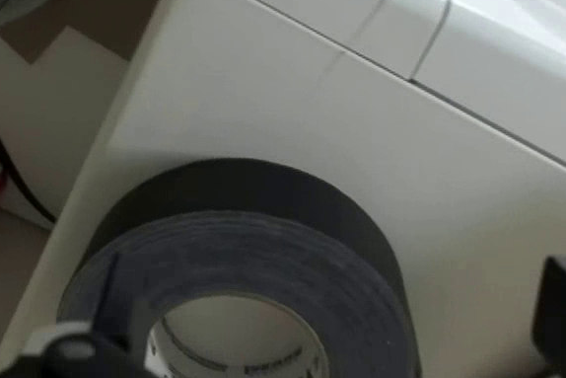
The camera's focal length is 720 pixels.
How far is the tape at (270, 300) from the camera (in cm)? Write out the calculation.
True size ≈ 14.1 cm
Opposite edges: (104, 217), (417, 357)
Apparent size = √((417 - 104)² + (357 - 217)²) = 343 px
Depth = focal length × true size / apparent size = 720 × 14.1 / 343 = 29.6 cm
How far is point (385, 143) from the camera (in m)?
0.303
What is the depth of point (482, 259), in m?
0.324
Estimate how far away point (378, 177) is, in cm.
31.1
